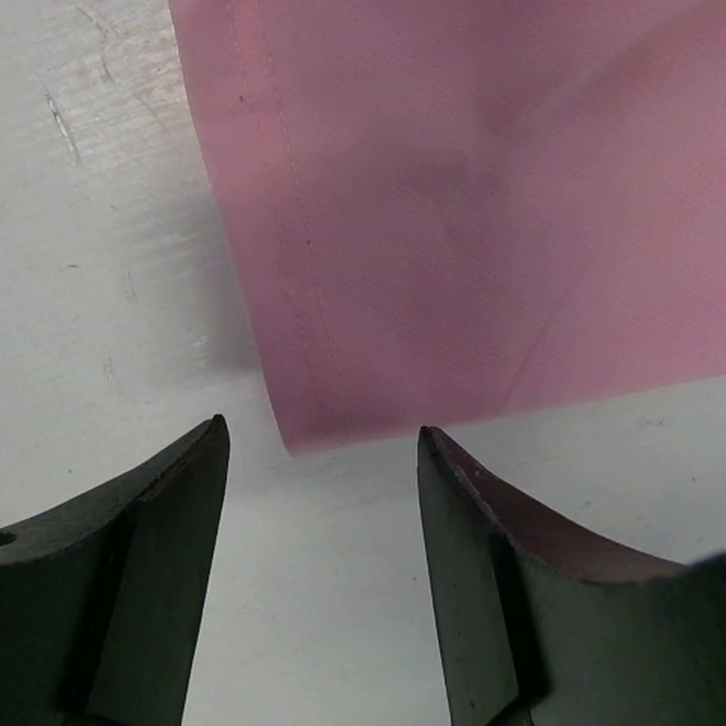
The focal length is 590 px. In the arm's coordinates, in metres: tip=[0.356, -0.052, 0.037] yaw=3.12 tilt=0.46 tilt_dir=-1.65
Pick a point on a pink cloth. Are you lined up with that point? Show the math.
Pink cloth: pixel (496, 204)
Going straight down, the gripper lands at: (323, 389)
Gap right in the picture ≈ 0.045 m
Gap up in the picture ≈ 0.054 m
Picture right, in the arm's axes = (cos(yaw), sin(yaw)) = (cos(3.12), sin(3.12)) = (-1.000, 0.022)
Picture up, in the arm's axes = (-sin(yaw), cos(yaw)) = (-0.022, -1.000)
Move = gap right * picture right + gap up * picture up = 0.045 * (-1.000, 0.022) + 0.054 * (-0.022, -1.000) = (-0.046, -0.053) m
Target = tip + move = (0.356, -0.052) + (-0.046, -0.053) = (0.310, -0.105) m
Length of the move = sqrt((-0.046)^2 + (-0.053)^2) = 0.070 m
Lined up (within 0.02 m)? 0.070 >= 0.02, so no
